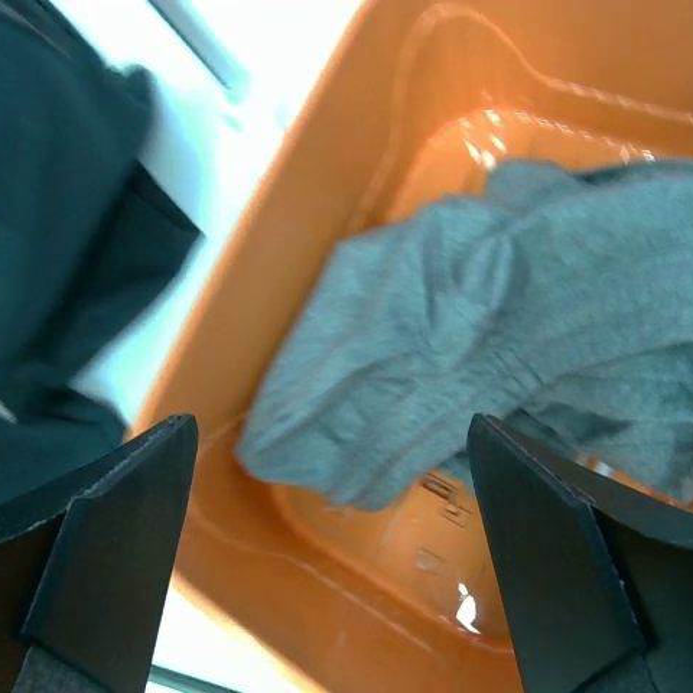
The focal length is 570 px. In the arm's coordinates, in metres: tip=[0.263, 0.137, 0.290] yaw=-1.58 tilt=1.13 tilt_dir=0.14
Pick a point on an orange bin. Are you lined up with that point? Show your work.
Orange bin: pixel (435, 90)
Going straight down, the gripper lands at: (452, 463)
Error right in the picture ≈ 0.009 m (measured parallel to the ground, though from here the point appears left of the landing spot)
Error up in the picture ≈ 0.251 m
Picture right, in the arm's axes = (cos(yaw), sin(yaw)) = (cos(-1.58), sin(-1.58)) = (-0.009, -1.000)
Picture up, in the arm's axes = (-sin(yaw), cos(yaw)) = (1.000, -0.009)
Move = error right · picture right + error up · picture up = 0.009 · (-0.009, -1.000) + 0.251 · (1.000, -0.009) = (0.251, -0.011) m
Goal = tip + move = (0.263, 0.137) + (0.251, -0.011) = (0.514, 0.126) m
Distance to move = √(0.251² + (-0.011)²) = 0.251 m
Lined up (within 0.02 m)? 0.251 ≥ 0.02, so no
